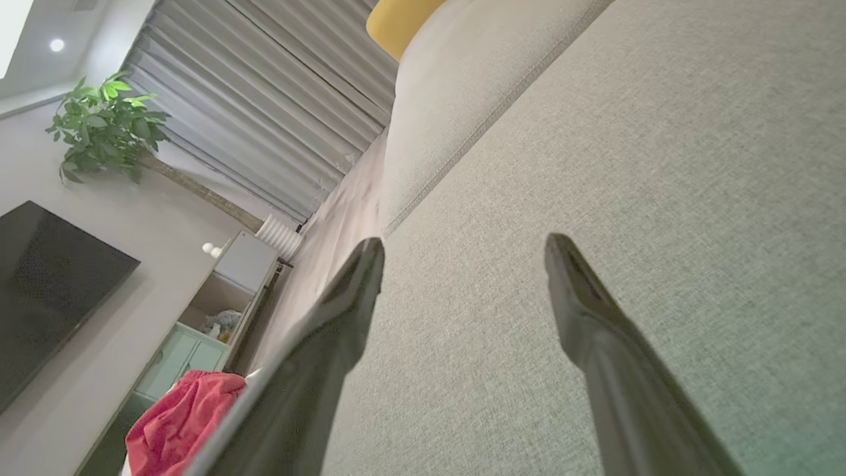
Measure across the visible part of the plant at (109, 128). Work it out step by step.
True size ≈ 74.1 cm
Opposite edges: (71, 181), (132, 97)
Size in pixels = √((132 - 71)² + (181 - 97)²) = 104 px
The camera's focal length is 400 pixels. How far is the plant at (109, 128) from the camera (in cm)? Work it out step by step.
Depth = focal length × true size / size in pixels = 400 × 74.1 / 104 = 285.0 cm
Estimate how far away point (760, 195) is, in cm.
16.1
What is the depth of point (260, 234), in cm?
329.6
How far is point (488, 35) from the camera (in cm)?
80.7
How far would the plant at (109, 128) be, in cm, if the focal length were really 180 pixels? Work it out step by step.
Depth = focal length × true size / size in pixels = 180 × 74.1 / 104 = 128.2 cm
